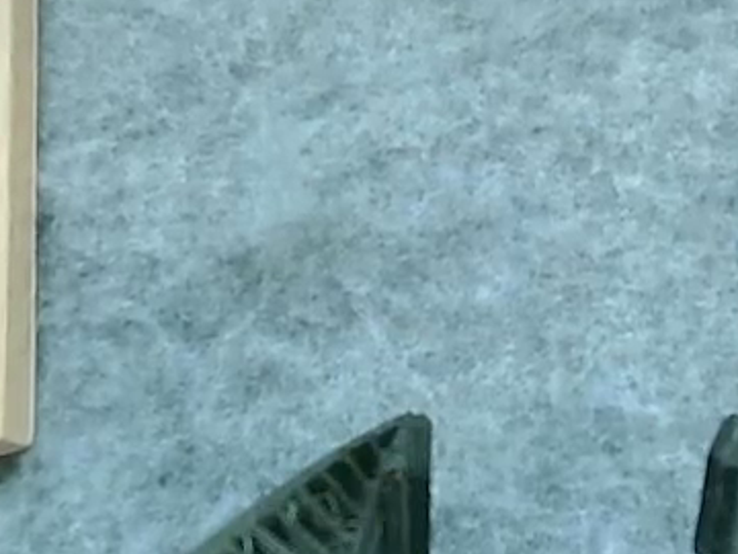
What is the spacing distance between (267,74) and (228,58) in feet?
0.034

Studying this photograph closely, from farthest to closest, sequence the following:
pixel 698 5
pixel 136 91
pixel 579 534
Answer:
pixel 136 91
pixel 698 5
pixel 579 534

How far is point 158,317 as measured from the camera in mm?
179

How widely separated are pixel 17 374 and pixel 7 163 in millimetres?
44

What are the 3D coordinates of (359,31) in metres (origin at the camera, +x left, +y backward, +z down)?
(0.002, -0.188, -0.050)

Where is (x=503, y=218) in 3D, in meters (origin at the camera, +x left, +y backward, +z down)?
(-0.024, -0.165, -0.011)

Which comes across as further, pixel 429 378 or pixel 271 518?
pixel 429 378

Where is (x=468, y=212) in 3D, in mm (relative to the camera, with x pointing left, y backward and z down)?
(-18, -168, -12)

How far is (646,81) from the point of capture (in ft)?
0.545

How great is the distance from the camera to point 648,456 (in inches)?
5.70

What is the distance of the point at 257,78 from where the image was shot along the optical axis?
0.629 feet

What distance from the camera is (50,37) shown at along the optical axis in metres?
0.212

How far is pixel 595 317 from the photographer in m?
0.155

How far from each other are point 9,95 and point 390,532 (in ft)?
0.437

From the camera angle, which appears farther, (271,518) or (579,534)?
(579,534)

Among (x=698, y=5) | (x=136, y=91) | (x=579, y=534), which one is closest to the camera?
(x=579, y=534)

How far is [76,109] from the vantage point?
0.666 ft

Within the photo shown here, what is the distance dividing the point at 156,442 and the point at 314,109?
0.069 meters

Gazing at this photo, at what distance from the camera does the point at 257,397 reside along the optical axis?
16.8 centimetres

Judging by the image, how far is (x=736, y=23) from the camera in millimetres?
164

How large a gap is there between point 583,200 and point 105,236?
9.3cm

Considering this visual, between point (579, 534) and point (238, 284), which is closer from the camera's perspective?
point (579, 534)
